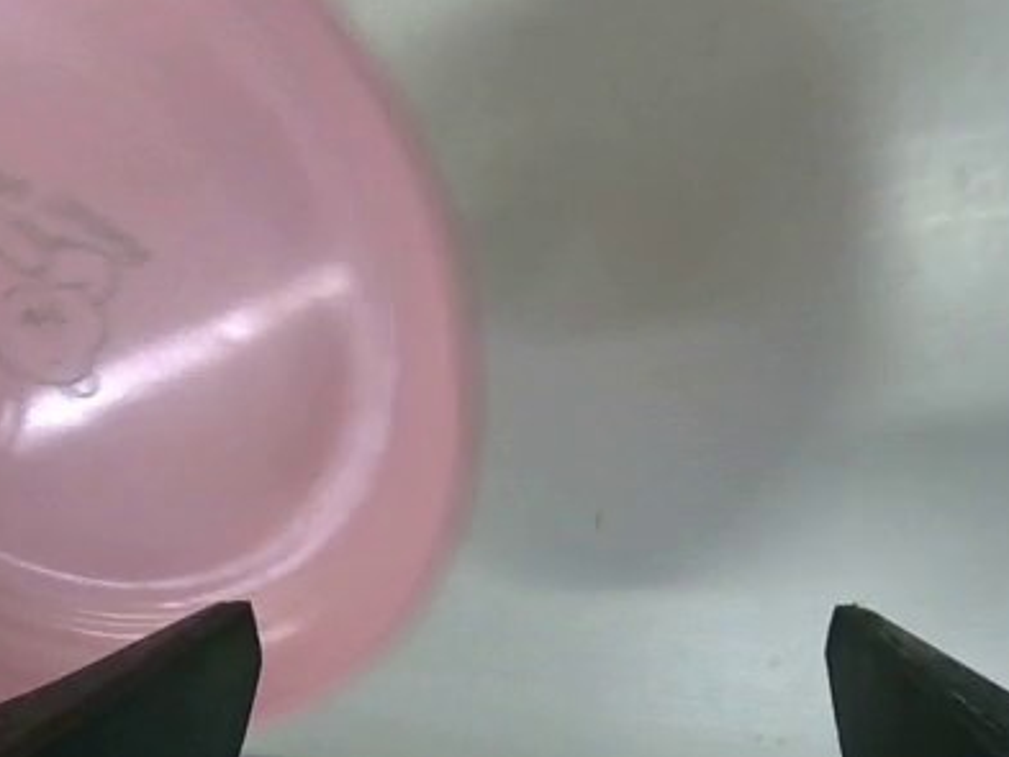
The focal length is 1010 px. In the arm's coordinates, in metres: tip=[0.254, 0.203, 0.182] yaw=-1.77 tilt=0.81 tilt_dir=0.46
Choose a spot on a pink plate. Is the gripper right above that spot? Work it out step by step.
Pink plate: pixel (83, 198)
Where the gripper would land: (877, 442)
Gap right in the image: about -0.101 m
Gap up in the image: about 0.063 m
Image right, in the arm's axes = (cos(yaw), sin(yaw)) = (cos(-1.77), sin(-1.77)) = (-0.198, -0.980)
Image up, in the arm's axes = (-sin(yaw), cos(yaw)) = (0.980, -0.198)
Move = gap right * image right + gap up * image up = -0.101 * (-0.198, -0.980) + 0.063 * (0.980, -0.198) = (0.082, 0.087) m
Goal = tip + move = (0.254, 0.203) + (0.082, 0.087) = (0.336, 0.290) m
Distance to move = sqrt(0.082^2 + 0.087^2) = 0.120 m
Lined up (within 0.02 m)? 0.120 >= 0.02, so no
